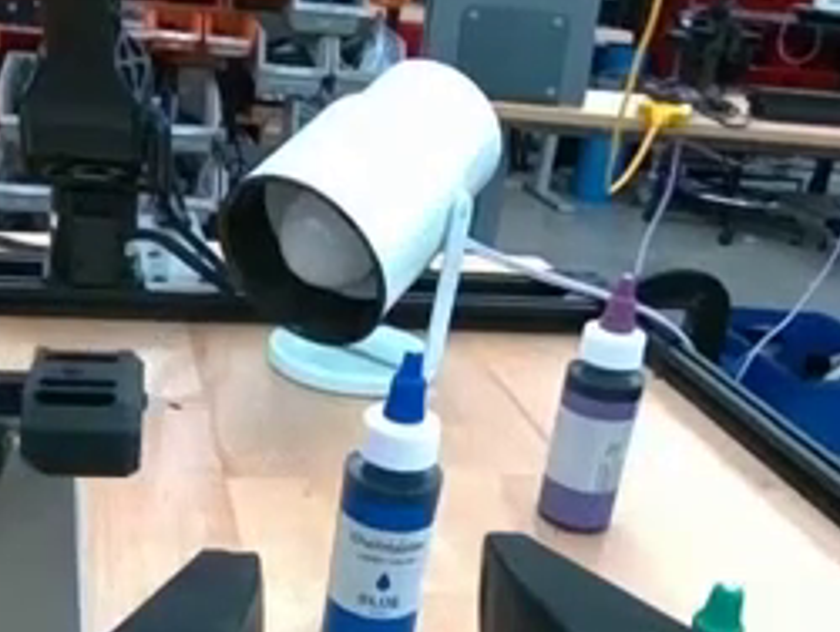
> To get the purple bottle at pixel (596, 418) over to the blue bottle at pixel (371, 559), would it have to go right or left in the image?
left
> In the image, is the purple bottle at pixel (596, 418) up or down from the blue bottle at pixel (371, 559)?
up
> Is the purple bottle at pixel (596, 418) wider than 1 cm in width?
Yes.
